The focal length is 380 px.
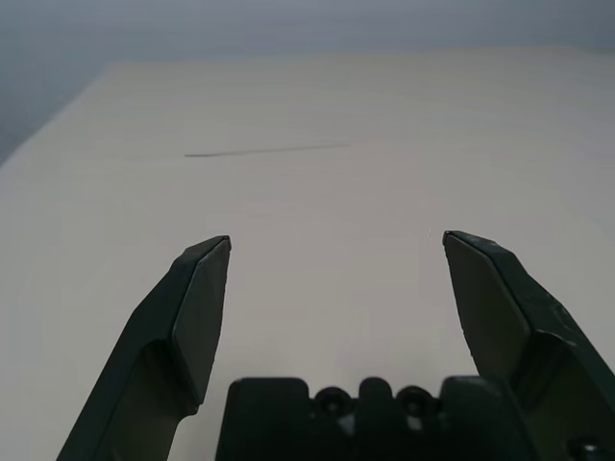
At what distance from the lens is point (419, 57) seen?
0.773 m

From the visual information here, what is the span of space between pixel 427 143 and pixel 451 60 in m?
0.428

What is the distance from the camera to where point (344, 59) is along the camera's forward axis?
0.770 meters

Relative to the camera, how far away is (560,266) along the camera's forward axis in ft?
0.873

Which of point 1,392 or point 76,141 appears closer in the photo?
point 1,392

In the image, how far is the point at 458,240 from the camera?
110 mm

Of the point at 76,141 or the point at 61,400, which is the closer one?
the point at 61,400

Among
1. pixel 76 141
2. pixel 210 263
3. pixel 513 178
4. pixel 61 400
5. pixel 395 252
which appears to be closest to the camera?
pixel 210 263

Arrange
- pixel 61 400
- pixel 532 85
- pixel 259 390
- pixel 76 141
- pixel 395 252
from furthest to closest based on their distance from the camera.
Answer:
pixel 532 85 > pixel 76 141 > pixel 395 252 > pixel 61 400 > pixel 259 390

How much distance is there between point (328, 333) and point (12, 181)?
1.173ft

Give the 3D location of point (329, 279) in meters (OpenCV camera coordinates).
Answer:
(0.014, 0.032, 0.254)

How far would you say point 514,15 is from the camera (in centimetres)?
72.6

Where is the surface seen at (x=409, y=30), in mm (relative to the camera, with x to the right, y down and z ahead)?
(198, -391, 732)

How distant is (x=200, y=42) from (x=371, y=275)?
664 mm

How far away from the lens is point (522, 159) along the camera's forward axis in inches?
16.17

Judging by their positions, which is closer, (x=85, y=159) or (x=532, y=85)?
(x=85, y=159)

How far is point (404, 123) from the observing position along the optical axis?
0.499 metres

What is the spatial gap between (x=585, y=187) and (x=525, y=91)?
0.309m

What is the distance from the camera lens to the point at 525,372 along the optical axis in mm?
78

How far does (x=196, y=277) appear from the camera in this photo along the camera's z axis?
96mm

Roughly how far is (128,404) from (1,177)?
16.77 inches

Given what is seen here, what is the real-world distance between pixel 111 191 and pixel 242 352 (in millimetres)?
235

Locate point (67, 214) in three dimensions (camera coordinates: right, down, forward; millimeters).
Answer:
(-205, -14, 321)
